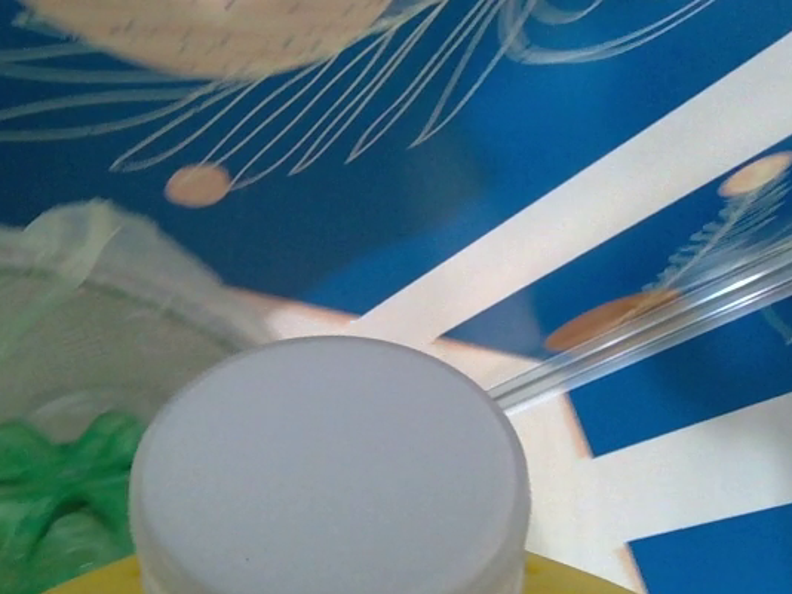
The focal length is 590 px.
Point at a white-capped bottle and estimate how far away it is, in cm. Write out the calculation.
Pixel: (330, 490)
Endpoints: (131, 524), (527, 524)
Apparent size = 527 - 131 = 396 px
Real size ≈ 3.9 cm
Depth = focal length · real size / apparent size = 590 · 3.9 / 396 = 5.8 cm
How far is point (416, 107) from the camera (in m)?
0.319
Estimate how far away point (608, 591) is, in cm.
7.0
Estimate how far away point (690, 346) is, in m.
0.713
